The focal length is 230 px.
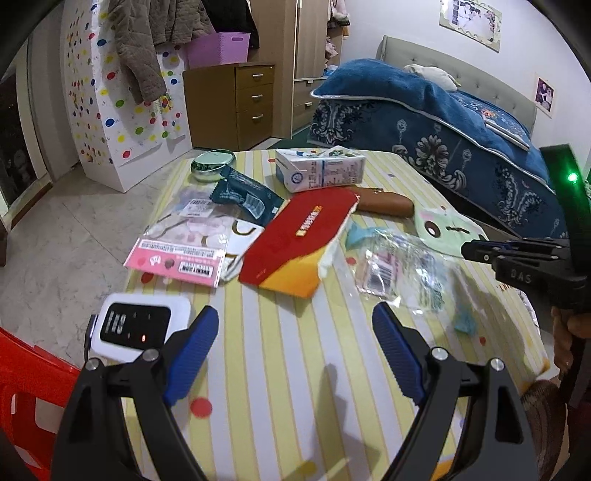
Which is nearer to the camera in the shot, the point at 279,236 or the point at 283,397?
the point at 283,397

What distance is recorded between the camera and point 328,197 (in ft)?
0.814

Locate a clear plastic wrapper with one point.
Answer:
[399,270]

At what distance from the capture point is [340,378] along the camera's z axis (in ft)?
0.441

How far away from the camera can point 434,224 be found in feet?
0.807

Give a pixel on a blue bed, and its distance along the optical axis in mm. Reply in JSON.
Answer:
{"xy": [443, 141], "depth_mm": 426}

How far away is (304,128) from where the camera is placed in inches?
66.19

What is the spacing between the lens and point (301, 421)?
0.370ft

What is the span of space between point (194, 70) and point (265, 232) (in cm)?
145.0

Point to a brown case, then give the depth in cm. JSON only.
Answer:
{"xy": [384, 204], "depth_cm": 25.2}

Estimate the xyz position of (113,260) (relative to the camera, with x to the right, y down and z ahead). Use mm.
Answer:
(-755, 42, 724)

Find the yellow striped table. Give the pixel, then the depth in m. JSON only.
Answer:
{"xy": [296, 370], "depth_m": 0.138}

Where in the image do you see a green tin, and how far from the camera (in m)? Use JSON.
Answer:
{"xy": [214, 163], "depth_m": 0.288}

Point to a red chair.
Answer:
(26, 389)

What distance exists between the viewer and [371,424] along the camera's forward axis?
0.361 feet

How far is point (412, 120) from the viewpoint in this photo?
43.4cm

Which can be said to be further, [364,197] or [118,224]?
[118,224]

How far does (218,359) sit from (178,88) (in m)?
1.600

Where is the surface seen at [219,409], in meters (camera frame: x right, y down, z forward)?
(-0.049, 0.102, 0.114)

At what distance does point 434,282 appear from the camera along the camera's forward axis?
19.4 cm

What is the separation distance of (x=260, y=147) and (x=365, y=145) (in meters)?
1.047

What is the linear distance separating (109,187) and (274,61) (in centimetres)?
139.1

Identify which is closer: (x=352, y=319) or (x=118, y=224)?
(x=352, y=319)
